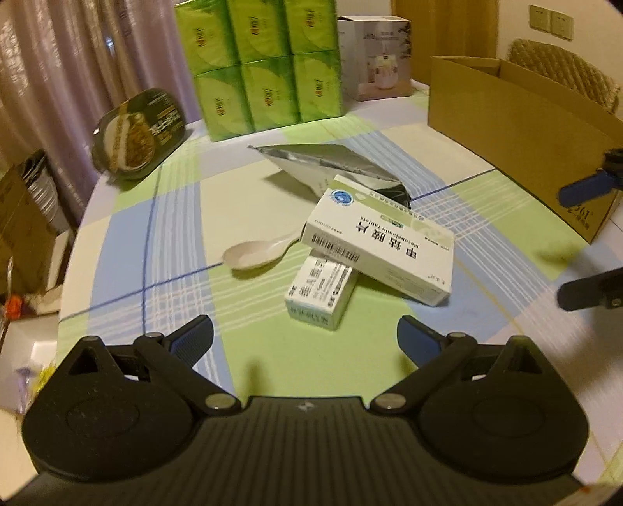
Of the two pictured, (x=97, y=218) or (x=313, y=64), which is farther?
(x=313, y=64)

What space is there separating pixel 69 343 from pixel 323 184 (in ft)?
1.036

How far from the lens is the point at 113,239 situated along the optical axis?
0.317 meters

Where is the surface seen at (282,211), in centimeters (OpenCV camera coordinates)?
(-2.6, -4.1, 31.8)

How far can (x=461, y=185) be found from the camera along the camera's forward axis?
1.051ft

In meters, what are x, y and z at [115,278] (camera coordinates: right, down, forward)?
(-0.212, 0.033, 0.271)

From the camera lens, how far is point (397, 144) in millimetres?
402

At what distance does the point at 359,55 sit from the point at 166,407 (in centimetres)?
60.3

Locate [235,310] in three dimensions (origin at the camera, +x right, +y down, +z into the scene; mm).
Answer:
(-59, 52, 233)

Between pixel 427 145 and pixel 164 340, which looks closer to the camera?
pixel 164 340

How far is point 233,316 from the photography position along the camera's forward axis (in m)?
0.230

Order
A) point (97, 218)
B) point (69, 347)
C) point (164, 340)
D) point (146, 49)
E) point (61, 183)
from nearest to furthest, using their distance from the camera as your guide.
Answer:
1. point (164, 340)
2. point (69, 347)
3. point (97, 218)
4. point (146, 49)
5. point (61, 183)

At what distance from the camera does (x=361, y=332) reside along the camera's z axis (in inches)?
8.20

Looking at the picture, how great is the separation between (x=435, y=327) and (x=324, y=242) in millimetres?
108

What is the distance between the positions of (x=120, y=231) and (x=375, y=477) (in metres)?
0.393

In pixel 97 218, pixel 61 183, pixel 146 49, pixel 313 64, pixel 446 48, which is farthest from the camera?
pixel 61 183

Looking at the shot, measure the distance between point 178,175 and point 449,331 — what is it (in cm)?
40.9

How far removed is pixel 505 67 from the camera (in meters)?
0.385

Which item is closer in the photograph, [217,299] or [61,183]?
[217,299]

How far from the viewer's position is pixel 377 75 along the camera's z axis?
50.8cm

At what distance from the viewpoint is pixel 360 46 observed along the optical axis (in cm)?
45.7

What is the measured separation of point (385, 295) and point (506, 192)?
235 mm

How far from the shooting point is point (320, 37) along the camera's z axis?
37.8cm
